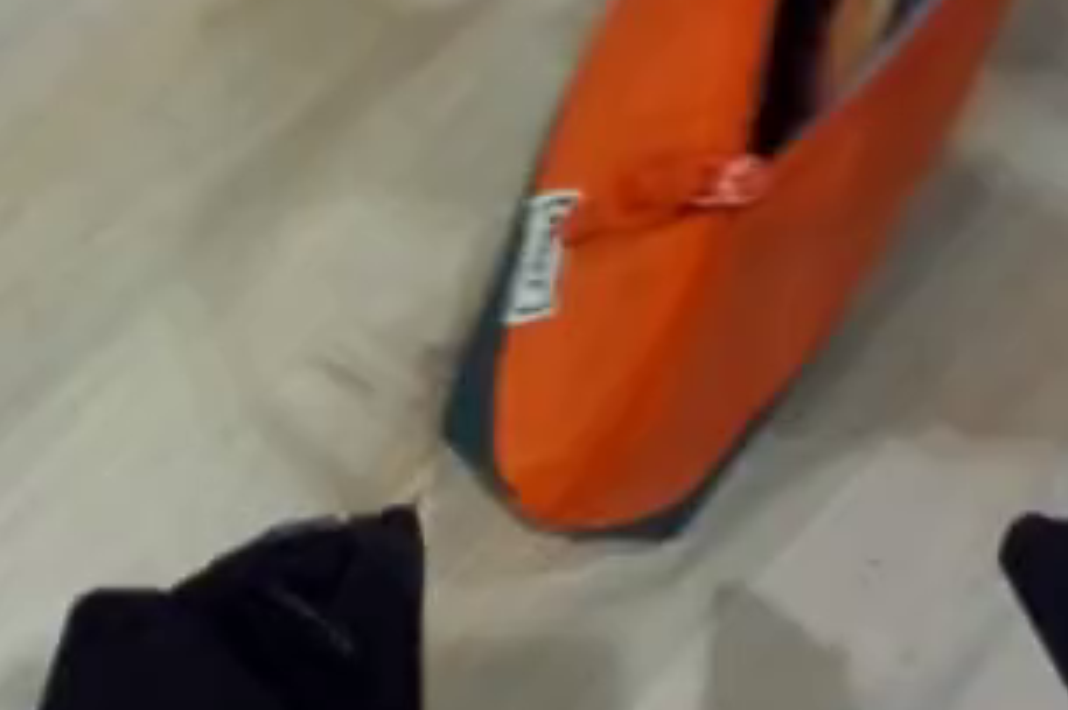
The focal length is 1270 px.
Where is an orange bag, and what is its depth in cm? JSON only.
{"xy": [684, 148], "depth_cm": 30.2}
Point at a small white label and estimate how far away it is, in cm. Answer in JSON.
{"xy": [534, 292], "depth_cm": 34.4}
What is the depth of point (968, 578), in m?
0.379
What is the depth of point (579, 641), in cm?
36.6
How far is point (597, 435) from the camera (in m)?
0.308
